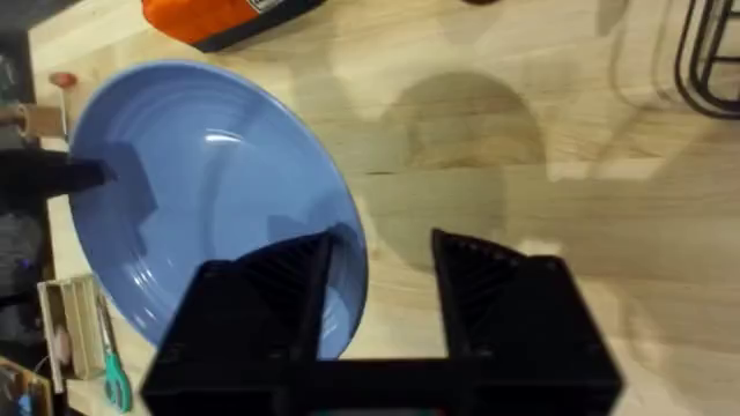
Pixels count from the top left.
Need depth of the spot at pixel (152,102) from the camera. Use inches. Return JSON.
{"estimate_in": 8.2}
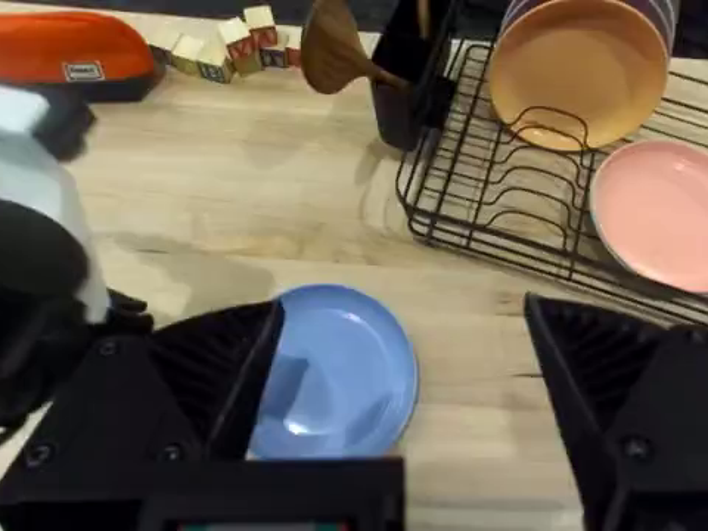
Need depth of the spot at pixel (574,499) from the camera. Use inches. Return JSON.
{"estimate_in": 18.8}
